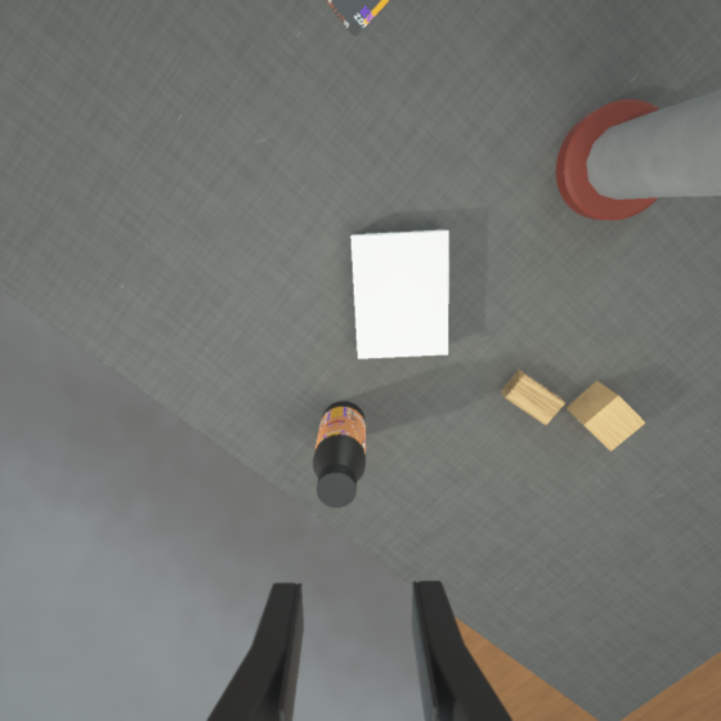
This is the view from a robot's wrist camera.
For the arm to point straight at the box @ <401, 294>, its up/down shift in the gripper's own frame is 5.1 cm up.
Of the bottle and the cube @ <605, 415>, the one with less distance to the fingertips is the bottle.
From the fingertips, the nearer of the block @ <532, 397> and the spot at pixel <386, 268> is the spot at pixel <386, 268>.
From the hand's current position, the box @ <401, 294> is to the right.
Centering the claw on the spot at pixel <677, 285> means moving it 29.2 cm to the right and 5.5 cm up.
